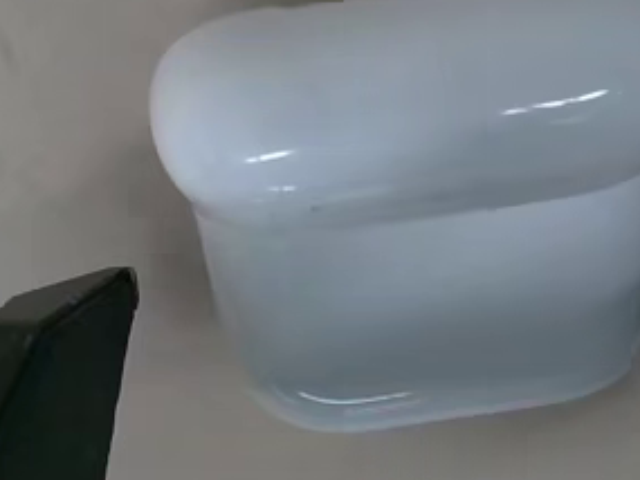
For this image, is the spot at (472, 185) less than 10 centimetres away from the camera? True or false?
True
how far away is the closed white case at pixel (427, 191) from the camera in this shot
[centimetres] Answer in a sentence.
The closed white case at pixel (427, 191) has a depth from the camera of 7.9 centimetres.
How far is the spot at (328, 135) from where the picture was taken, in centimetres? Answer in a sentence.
The distance between the lens and the spot at (328, 135) is 7.6 centimetres.
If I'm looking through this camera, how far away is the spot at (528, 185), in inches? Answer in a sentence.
From the lens, the spot at (528, 185) is about 3.1 inches away.
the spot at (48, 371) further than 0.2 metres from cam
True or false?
False
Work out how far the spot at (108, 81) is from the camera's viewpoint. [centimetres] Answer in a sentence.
The spot at (108, 81) has a depth from the camera of 9.7 centimetres.
